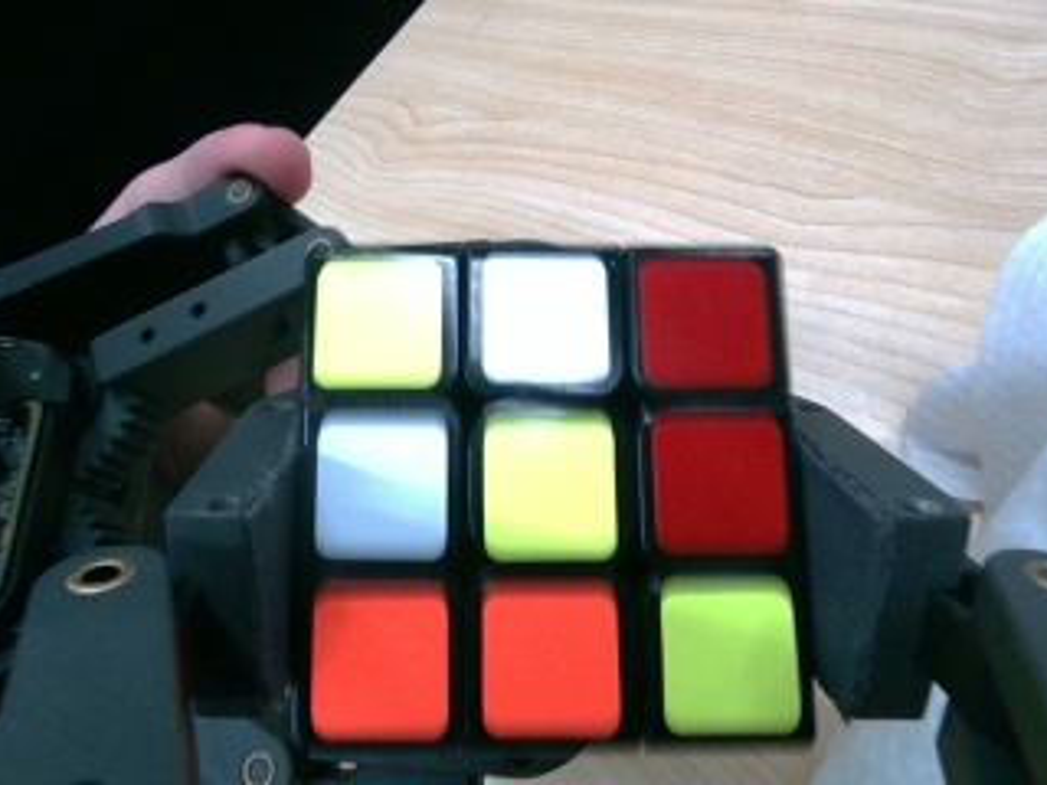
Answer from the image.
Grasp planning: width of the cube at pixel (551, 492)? Approx. 1.5 centimetres
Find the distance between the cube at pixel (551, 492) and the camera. Approx. 8.0 centimetres
